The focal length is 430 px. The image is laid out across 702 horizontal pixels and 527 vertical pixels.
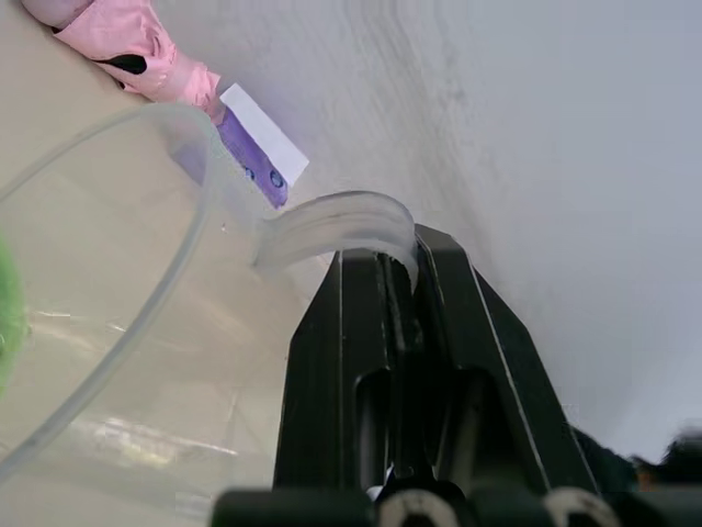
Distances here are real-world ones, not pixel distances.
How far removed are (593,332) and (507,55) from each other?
56.1 centimetres

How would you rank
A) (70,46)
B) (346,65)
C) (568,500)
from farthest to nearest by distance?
(346,65) > (70,46) > (568,500)

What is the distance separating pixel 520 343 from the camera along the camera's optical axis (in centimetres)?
6.5

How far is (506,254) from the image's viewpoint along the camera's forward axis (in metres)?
0.73

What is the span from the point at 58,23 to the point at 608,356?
100.5 centimetres

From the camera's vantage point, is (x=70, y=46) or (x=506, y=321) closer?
(x=506, y=321)

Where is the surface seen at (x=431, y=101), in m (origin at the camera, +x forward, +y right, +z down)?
(0.585, 0.110, -0.216)

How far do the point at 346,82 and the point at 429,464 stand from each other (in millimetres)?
563

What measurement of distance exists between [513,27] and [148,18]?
41.7 cm

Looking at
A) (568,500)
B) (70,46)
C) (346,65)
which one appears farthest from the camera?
(346,65)

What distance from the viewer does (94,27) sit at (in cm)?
38.0

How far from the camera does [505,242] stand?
0.72 m

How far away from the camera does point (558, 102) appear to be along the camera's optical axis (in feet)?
1.91

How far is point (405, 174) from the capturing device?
64.4 centimetres

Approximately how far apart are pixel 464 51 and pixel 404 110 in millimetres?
105

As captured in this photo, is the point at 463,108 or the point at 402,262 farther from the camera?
the point at 463,108

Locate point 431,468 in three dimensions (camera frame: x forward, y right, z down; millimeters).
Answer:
(71, 13, 35)

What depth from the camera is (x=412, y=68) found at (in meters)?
0.56

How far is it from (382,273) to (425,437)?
2.8cm

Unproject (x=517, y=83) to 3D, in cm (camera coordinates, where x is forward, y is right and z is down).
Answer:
(56.8, 22.1, -23.4)

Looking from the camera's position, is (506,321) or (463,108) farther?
(463,108)

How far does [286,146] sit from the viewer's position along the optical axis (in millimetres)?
546

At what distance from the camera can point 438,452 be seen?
0.226ft
